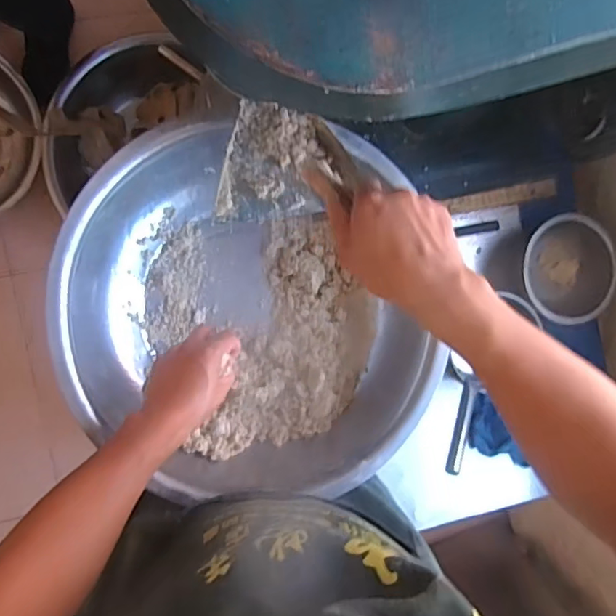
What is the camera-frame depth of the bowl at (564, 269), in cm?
97.9
